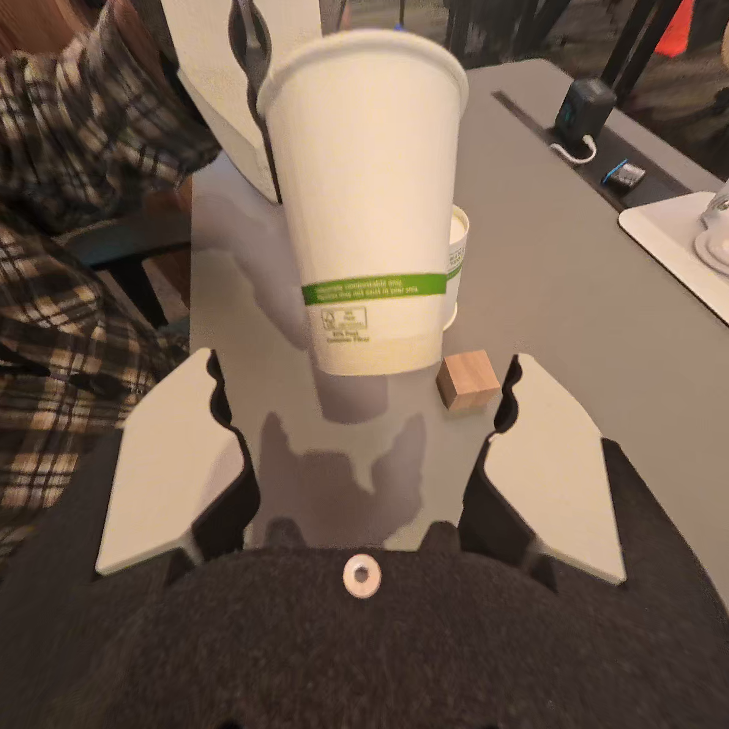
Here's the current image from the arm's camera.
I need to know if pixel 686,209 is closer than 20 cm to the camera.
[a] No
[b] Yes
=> [a] No
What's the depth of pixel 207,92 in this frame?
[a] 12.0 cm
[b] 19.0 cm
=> [a] 12.0 cm
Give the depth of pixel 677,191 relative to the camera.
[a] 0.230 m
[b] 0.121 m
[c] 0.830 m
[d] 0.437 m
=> [d] 0.437 m
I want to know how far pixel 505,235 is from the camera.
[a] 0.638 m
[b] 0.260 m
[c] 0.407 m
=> [c] 0.407 m
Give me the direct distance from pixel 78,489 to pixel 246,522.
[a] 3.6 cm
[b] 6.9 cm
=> [a] 3.6 cm
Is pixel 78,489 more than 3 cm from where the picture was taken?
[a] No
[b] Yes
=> [b] Yes
